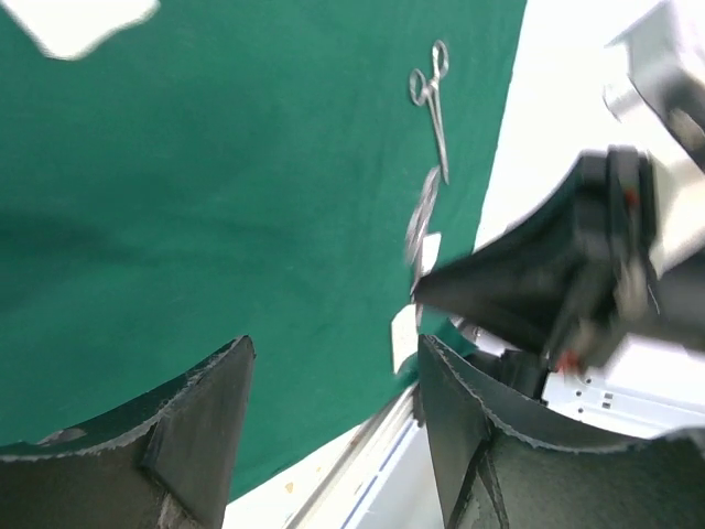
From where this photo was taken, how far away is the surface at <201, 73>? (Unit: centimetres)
19.0 cm

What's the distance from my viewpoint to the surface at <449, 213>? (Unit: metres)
0.489 m

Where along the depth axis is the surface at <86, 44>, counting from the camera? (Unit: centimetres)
15.1 cm

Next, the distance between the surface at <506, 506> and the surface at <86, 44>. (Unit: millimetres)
188 mm

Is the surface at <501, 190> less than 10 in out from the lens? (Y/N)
N

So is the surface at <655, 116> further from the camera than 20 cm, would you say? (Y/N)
N

